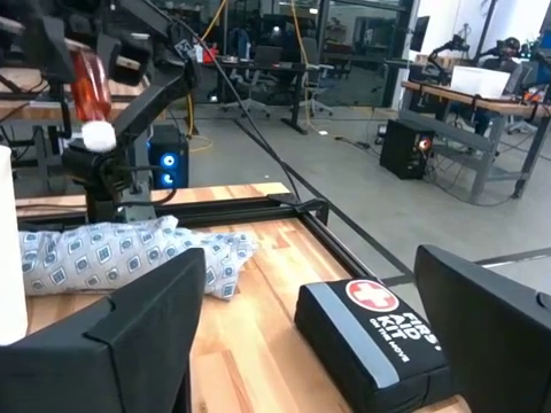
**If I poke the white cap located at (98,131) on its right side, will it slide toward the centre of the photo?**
no

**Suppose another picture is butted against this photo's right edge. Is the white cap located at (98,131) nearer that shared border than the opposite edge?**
no

